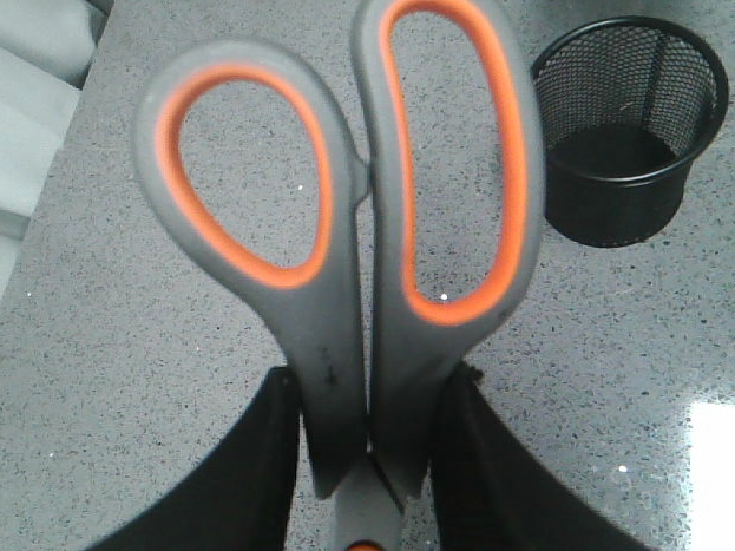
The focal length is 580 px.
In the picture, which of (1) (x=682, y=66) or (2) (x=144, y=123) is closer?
(2) (x=144, y=123)

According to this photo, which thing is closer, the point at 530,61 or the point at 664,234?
the point at 664,234

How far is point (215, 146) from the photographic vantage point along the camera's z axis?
18.14 inches

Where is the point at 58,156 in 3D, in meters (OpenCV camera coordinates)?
(-0.269, -0.104, 0.508)

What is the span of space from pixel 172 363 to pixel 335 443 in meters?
0.327

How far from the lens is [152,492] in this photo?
1.261 feet

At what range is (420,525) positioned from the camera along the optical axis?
13.05 inches

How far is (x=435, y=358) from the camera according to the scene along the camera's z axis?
0.346 feet

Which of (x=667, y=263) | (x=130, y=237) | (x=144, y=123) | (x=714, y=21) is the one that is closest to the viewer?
(x=144, y=123)

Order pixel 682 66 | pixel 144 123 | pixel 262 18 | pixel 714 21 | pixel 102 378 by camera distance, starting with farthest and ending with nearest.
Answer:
pixel 262 18 > pixel 102 378 > pixel 714 21 > pixel 682 66 > pixel 144 123

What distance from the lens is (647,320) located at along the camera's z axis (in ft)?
1.071

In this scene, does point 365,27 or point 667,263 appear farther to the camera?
point 667,263

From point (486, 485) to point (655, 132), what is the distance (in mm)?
325

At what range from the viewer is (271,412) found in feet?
0.310

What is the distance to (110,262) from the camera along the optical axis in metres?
0.455

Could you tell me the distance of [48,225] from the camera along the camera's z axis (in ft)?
1.594

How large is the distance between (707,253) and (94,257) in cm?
42.5

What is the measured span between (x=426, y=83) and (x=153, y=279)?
9.79 inches

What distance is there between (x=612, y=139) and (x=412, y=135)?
0.434 feet

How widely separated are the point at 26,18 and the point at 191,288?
306 millimetres

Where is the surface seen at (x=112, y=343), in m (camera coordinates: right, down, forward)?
(-0.185, 0.049, 0.430)

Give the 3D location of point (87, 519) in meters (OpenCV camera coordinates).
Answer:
(-0.182, 0.159, 0.392)

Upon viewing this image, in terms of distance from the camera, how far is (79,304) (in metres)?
0.450
